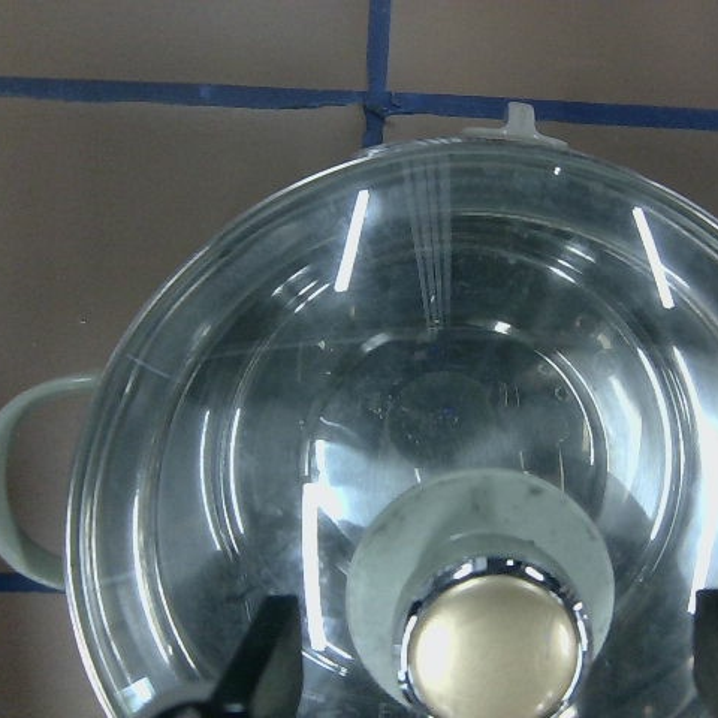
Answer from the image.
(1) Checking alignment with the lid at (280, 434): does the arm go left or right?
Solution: left
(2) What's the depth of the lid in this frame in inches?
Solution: 9.4
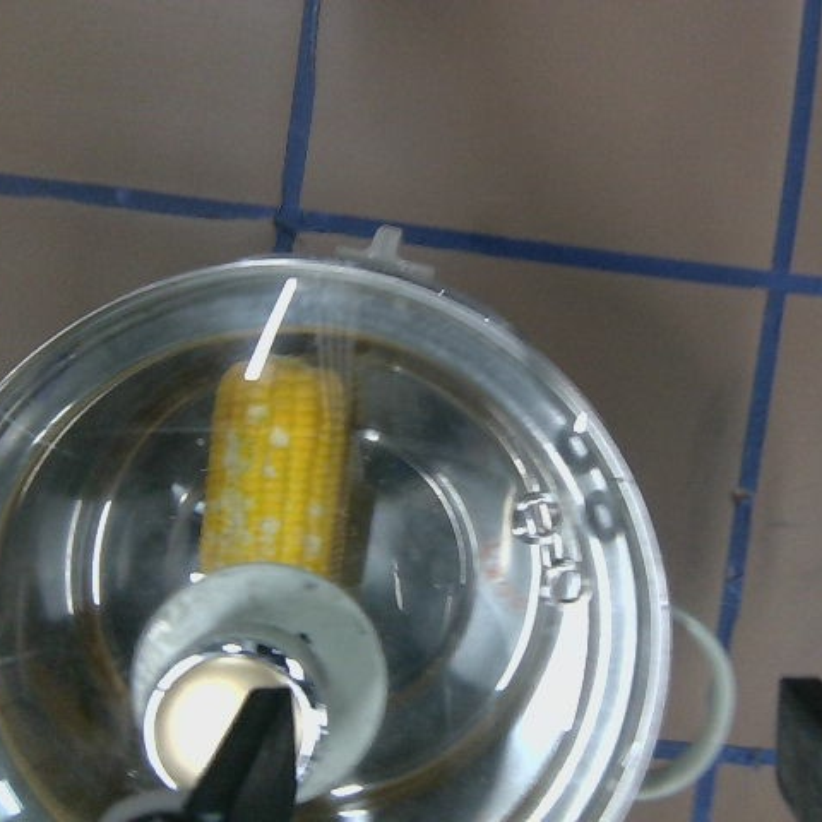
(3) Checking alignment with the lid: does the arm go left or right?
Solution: left
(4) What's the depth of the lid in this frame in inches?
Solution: 11.5
